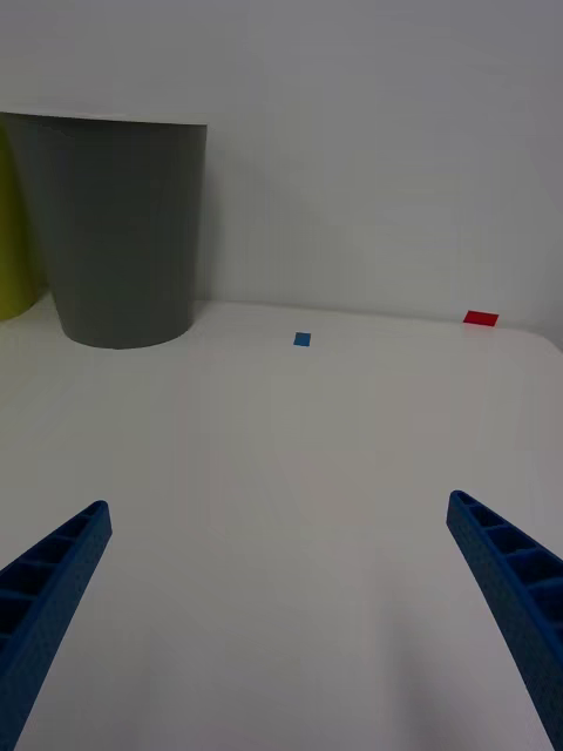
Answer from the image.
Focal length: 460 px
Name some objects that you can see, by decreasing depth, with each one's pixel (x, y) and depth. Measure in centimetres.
1. red rectangular sticker: [473, 317]; 65.0 cm
2. blue square sticker: [302, 339]; 57.0 cm
3. dark gray bucket: [114, 207]; 43.1 cm

